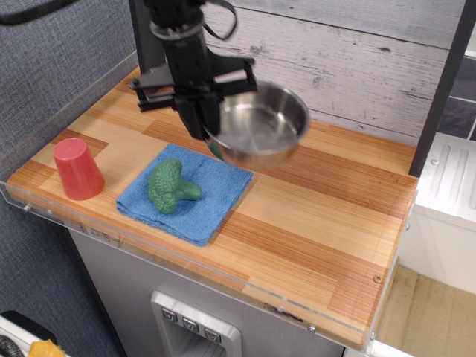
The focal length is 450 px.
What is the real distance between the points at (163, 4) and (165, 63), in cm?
7.0
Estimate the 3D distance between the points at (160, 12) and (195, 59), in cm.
4.4
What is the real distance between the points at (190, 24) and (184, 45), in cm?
1.9
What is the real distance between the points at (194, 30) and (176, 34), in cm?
1.3
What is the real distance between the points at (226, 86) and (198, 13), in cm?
6.5
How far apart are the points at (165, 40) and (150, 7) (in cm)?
2.3
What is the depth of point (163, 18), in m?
0.317
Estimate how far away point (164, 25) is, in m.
0.321
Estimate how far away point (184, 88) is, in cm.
37.8
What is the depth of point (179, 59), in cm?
34.0
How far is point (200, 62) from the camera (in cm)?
34.5
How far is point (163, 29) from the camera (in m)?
0.323
